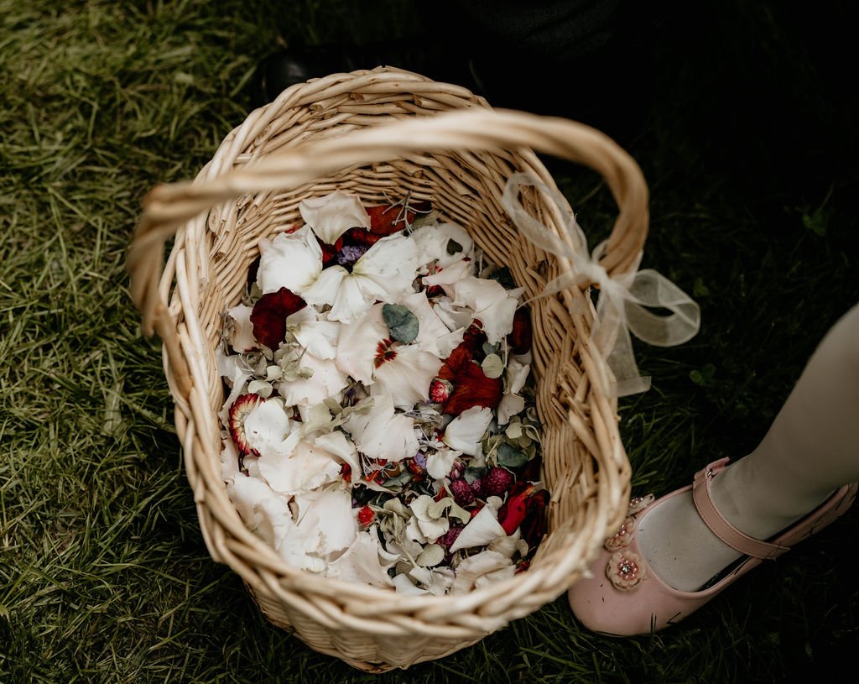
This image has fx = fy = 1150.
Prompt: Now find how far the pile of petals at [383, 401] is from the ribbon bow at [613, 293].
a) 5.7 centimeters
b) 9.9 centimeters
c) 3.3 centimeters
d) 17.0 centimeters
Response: d

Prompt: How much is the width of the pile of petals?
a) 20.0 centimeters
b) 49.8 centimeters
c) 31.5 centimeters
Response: a

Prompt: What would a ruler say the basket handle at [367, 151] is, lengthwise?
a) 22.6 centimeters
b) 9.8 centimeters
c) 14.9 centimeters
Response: a

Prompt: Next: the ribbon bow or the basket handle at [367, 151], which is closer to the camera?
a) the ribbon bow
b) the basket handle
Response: b

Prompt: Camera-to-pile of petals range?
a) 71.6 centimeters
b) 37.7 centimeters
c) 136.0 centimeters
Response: a

